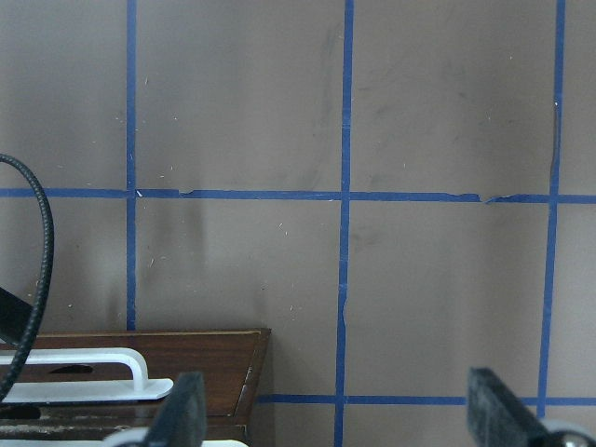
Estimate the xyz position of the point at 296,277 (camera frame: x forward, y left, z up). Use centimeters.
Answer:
(50.2, 0.3, -6.1)

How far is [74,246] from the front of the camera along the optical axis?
50.0 centimetres

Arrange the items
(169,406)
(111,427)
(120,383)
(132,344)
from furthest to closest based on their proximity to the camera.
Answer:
1. (132,344)
2. (120,383)
3. (111,427)
4. (169,406)

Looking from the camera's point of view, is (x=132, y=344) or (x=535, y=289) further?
(x=535, y=289)

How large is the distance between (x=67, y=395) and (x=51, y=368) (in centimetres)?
5.8

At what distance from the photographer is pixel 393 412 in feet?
1.687

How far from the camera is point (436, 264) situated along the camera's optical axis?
50.1 cm

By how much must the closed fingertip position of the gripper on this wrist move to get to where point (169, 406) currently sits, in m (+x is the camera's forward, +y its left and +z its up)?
(-0.039, 0.049, 0.007)

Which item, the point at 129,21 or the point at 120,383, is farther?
the point at 129,21

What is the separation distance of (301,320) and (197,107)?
0.891 ft

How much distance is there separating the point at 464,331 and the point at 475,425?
1.306 feet

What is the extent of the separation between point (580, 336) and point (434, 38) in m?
0.386

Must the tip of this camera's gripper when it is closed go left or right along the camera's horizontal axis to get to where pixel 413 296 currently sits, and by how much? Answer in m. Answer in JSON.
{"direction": "right", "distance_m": 0.122}

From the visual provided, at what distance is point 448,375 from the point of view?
0.511m

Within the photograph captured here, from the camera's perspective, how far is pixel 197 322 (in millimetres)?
506

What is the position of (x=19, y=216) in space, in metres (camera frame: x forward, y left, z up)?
(0.497, 0.323, 0.010)

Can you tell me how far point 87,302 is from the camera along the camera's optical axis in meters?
0.505

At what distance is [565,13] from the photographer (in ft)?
1.574

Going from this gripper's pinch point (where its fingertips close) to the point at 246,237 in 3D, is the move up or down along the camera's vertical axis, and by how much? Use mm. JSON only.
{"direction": "up", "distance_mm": 44}

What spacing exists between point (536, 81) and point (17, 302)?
0.551 meters

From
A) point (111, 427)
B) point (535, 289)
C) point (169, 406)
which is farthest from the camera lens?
point (535, 289)

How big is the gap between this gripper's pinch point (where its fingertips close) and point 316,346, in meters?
0.358

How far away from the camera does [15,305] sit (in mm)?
318

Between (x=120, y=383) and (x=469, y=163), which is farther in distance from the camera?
(x=469, y=163)

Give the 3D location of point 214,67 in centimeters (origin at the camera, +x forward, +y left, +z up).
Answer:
(48.4, 9.5, 17.6)

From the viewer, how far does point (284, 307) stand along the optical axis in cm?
50.5

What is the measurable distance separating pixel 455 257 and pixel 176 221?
32.5 centimetres
